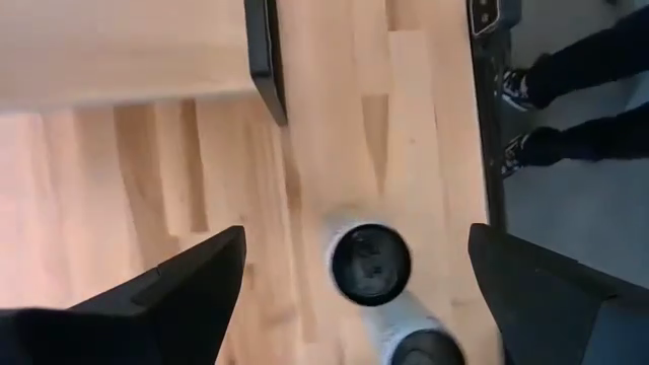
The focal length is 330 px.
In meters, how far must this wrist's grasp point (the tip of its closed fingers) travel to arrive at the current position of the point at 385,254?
0.104

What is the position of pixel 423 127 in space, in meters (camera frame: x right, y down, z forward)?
(0.109, -0.065, 0.368)

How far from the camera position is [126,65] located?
0.662 ft

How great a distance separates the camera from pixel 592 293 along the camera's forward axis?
62mm

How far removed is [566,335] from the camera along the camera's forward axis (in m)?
0.068

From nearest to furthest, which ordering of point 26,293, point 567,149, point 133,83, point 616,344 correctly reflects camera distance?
point 616,344
point 133,83
point 26,293
point 567,149

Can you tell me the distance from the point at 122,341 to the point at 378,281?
0.561 feet

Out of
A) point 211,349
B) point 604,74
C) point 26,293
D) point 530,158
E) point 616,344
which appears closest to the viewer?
point 616,344

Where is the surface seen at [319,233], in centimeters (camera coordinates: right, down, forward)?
(-0.7, 5.3, 35.9)

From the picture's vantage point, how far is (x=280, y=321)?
35.5 cm

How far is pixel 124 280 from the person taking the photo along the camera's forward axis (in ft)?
1.121

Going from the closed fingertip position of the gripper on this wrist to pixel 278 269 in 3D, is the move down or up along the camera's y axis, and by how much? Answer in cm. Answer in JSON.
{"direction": "down", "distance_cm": 7.2}

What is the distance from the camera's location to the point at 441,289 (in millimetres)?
370

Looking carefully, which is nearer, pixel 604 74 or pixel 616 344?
pixel 616 344

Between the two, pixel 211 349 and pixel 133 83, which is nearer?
pixel 211 349

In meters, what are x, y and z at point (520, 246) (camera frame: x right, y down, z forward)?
(0.051, 0.016, 0.085)

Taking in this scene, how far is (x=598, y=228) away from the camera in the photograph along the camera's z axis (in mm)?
1223

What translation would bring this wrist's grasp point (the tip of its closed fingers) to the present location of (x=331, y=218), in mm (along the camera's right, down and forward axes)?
(-5, 17, 251)

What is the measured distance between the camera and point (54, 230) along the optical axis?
1.103 ft

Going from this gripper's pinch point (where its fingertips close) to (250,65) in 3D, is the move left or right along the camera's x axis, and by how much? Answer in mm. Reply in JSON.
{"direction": "left", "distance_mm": 52}

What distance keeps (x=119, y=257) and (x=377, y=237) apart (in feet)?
0.939

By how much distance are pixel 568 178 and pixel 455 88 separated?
1.129 metres

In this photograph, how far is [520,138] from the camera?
1183 mm

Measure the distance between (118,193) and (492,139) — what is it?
1.353 ft

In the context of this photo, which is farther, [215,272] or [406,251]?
[406,251]

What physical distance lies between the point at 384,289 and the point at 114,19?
0.239m

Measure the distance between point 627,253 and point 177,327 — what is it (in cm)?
167.4
